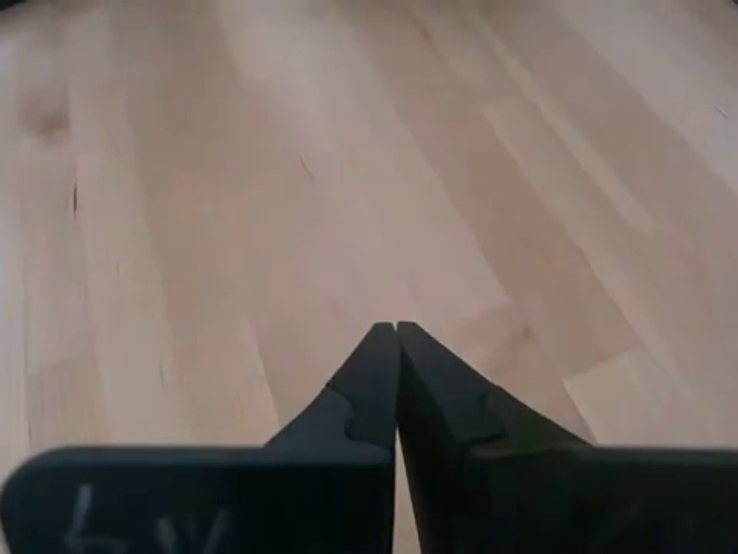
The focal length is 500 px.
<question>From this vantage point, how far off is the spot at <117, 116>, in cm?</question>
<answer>Somewhere near 38.4 cm.</answer>
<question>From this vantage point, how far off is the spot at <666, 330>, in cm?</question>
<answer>Somewhere near 26.0 cm.</answer>
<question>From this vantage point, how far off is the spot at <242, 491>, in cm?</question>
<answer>Somewhere near 3.4 cm.</answer>
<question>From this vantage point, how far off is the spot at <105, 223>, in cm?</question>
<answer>Somewhere near 33.7 cm.</answer>
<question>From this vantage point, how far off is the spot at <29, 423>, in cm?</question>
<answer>Somewhere near 27.6 cm.</answer>
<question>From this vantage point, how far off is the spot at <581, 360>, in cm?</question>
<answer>Somewhere near 25.7 cm.</answer>
